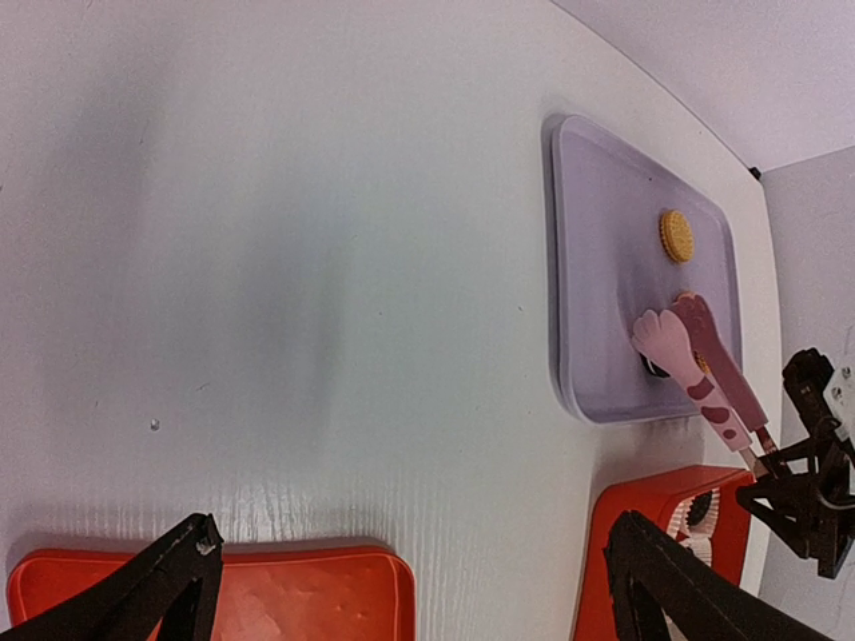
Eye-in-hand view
To slide the golden cookie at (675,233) toward the centre of the photo, which side of it should I push, right or left?
[A] right [B] left
-> A
Is the gripper's horizontal pixel coordinate larger or smaller than the golden cookie's, when x is measured from the right edge of the camera image?
[A] smaller [B] larger
-> B
